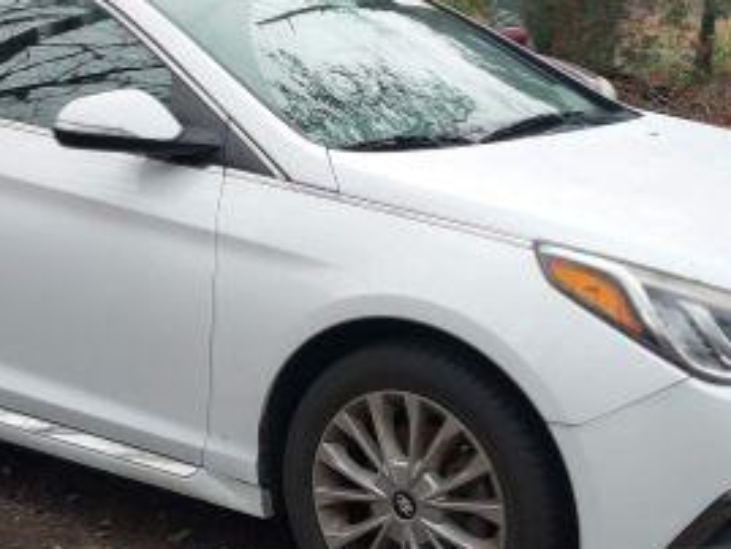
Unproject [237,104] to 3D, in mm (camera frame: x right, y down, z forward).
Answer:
(-321, -426, 3802)

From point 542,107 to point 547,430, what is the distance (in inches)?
56.9

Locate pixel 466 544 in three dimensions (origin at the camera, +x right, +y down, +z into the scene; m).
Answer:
(0.22, 0.60, 3.41)

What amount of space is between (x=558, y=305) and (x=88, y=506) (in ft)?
5.84

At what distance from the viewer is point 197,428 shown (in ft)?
12.5

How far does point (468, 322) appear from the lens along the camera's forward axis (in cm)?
331

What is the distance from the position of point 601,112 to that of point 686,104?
33.8 feet

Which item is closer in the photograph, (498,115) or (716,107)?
(498,115)

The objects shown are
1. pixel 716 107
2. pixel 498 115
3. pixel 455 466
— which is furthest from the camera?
pixel 716 107

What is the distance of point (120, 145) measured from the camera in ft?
12.2

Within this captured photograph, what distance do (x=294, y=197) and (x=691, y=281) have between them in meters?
0.96

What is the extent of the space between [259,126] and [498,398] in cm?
95

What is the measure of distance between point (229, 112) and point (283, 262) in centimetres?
46

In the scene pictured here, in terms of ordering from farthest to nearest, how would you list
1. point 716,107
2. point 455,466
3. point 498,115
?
point 716,107, point 498,115, point 455,466

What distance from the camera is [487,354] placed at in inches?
130

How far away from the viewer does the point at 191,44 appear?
156 inches

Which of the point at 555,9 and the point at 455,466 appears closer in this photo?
the point at 455,466

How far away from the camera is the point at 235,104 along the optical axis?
3804mm

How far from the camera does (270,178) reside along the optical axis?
3676mm

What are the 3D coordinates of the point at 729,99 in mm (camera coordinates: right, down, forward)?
(3438, -1657, 14539)

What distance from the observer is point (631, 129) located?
14.5ft

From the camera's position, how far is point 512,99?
443cm
